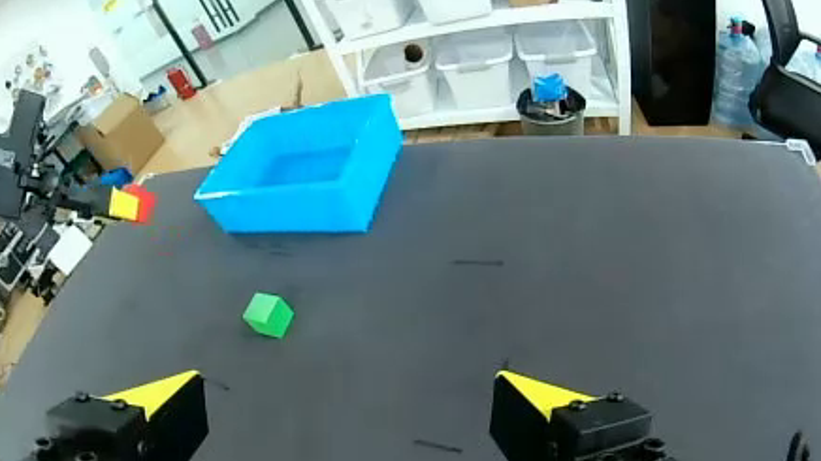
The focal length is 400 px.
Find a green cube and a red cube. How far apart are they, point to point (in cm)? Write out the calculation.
Green cube: pixel (270, 311), depth ≈ 35.3 cm
Red cube: pixel (144, 204), depth ≈ 32.5 cm
Offset in the image plane ≈ 15.2 cm
Depth offset = 35.3 - 32.5 = 2.8 cm
Straight-line distance = √(offset in the image plane² + depth offset²) = √(15.2² + 2.8²) = 15.5 cm
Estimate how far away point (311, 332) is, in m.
0.357
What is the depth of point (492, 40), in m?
1.420
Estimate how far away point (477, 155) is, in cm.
43.6
